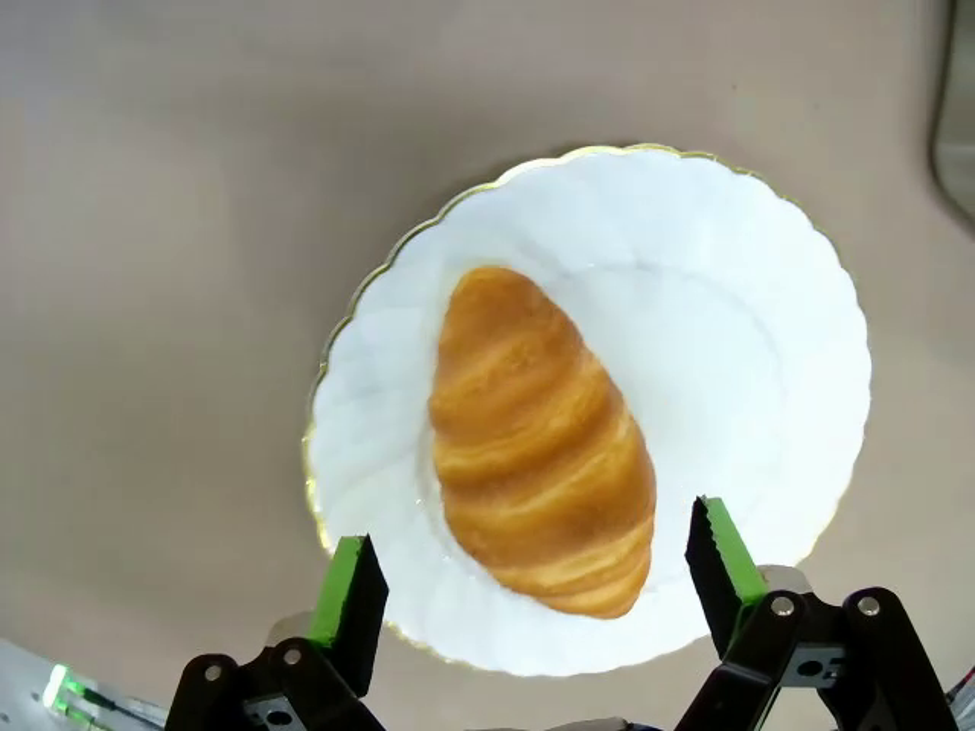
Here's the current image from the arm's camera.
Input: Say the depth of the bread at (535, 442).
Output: approx. 150 mm
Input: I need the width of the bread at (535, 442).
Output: approx. 65 mm
